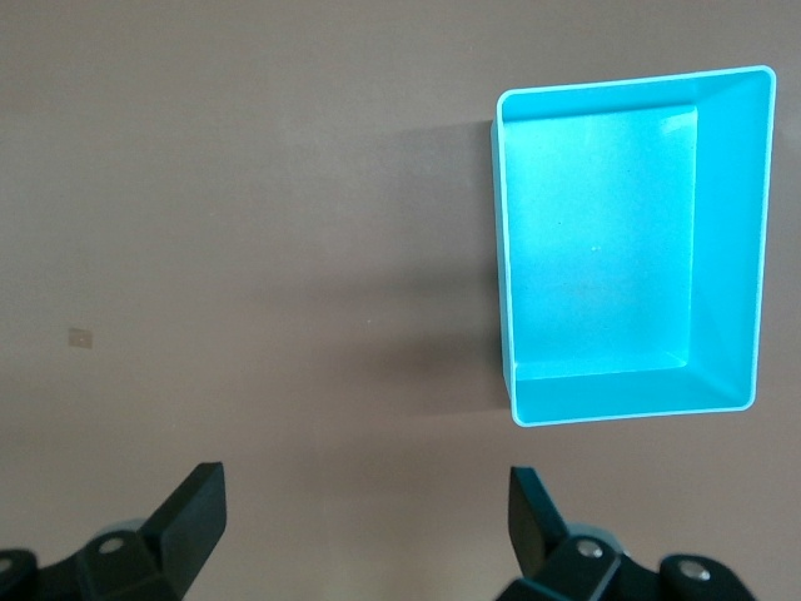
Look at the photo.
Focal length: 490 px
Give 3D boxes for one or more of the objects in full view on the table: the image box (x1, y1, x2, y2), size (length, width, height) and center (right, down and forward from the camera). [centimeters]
1. blue plastic bin: [492, 66, 776, 426], [32.0, 24.6, 9.7], [21.8, -4.9, 50.0] cm

